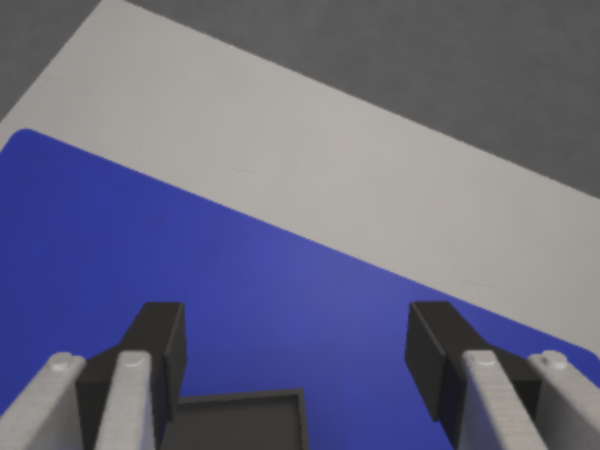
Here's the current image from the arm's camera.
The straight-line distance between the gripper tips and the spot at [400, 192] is 0.334 m.
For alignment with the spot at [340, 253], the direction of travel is right.
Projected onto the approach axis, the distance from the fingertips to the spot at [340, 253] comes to 0.277 m.
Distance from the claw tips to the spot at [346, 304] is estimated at 0.286 m.
